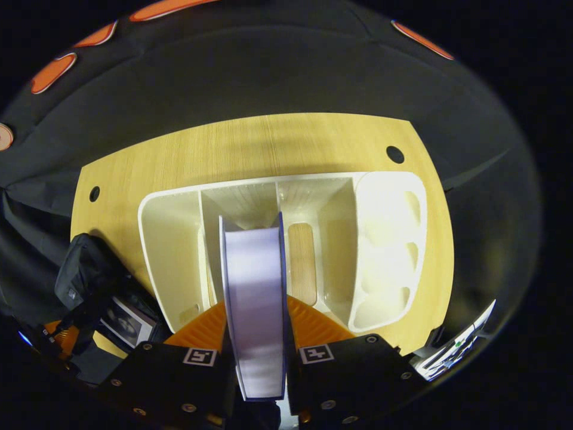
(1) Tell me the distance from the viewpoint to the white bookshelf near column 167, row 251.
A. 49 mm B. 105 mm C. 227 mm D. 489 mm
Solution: C
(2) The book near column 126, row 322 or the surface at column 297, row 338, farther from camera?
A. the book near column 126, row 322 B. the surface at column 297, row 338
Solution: A
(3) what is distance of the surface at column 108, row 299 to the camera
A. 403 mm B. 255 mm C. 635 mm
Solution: B
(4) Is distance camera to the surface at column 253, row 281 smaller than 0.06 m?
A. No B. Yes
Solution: A
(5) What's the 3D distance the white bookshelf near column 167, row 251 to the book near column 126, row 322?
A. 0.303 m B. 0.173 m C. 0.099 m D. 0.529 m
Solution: A
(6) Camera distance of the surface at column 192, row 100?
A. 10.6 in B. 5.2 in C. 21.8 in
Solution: A
